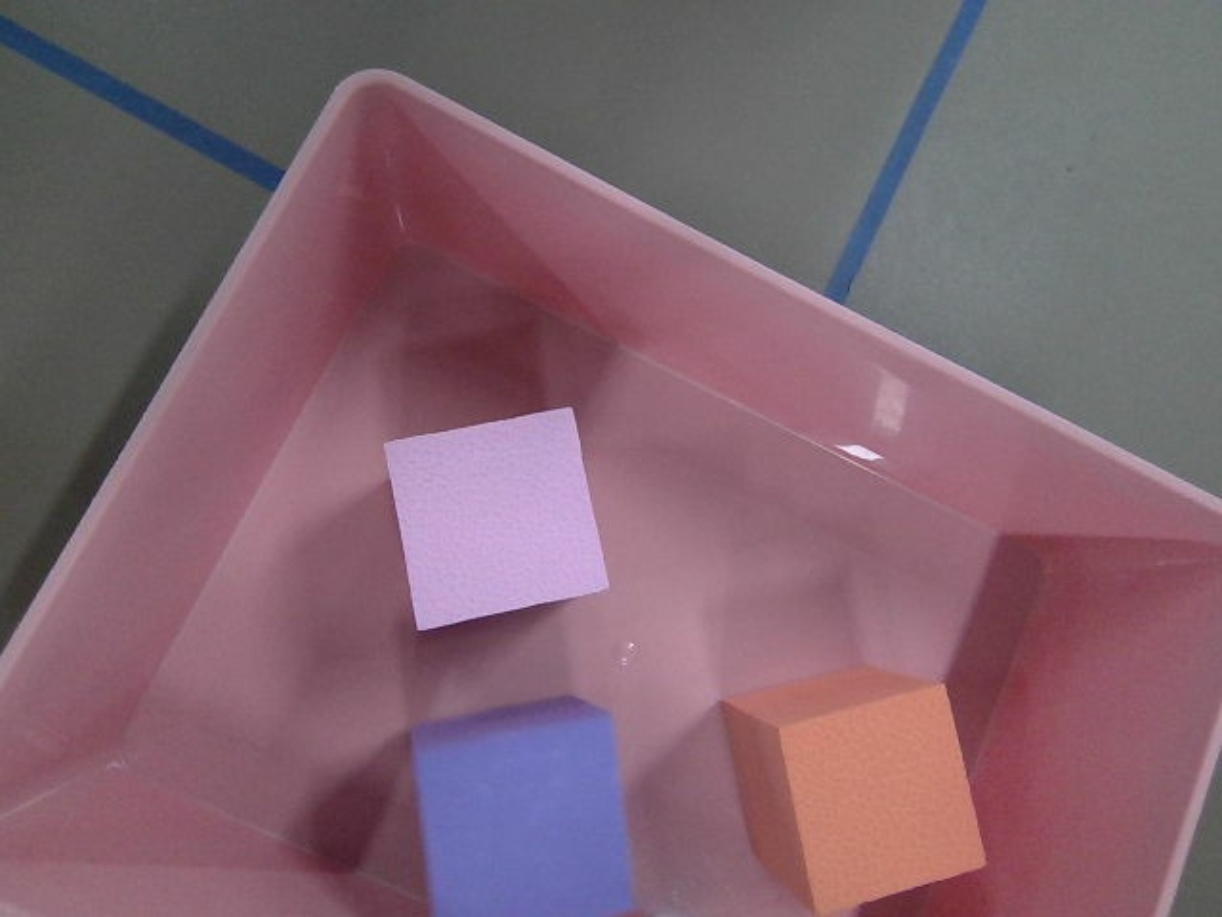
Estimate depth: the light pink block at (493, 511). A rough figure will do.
28 centimeters

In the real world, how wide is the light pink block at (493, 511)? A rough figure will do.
6 centimeters

